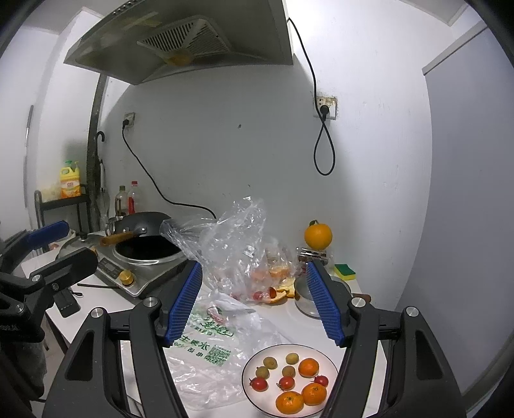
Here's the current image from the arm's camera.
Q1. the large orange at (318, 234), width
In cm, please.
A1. 9.3 centimeters

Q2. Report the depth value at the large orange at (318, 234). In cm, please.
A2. 60.9 centimeters

